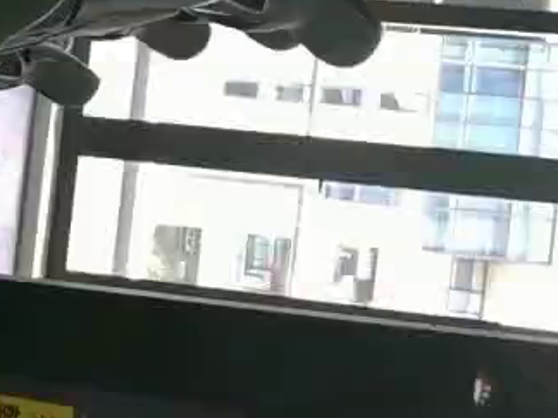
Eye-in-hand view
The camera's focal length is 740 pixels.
the surface at 312,389 camera distance (millimeters) = 331
the surface at 438,387 range from camera (millimeters) = 327
depth to the surface at 47,399 (millimeters) = 341
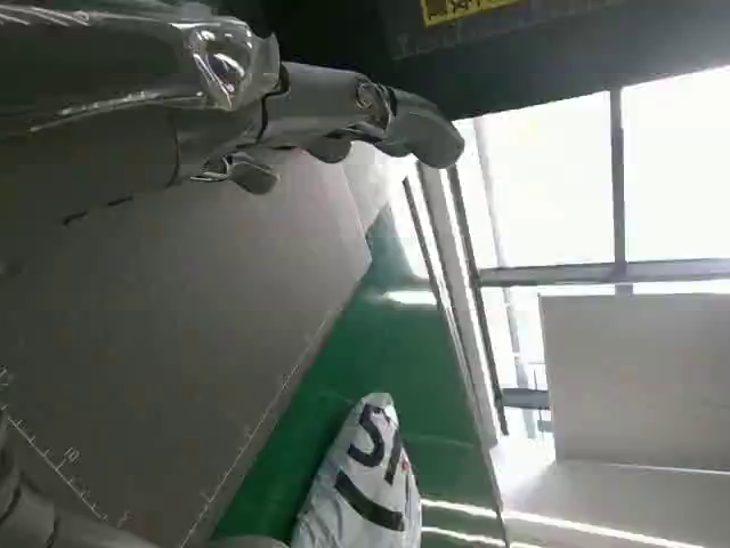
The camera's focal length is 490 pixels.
the surface at 476,91 camera distance (millimeters) = 340
the surface at 307,53 range from camera (millimeters) = 368
depth to the surface at 574,82 (millimeters) = 312
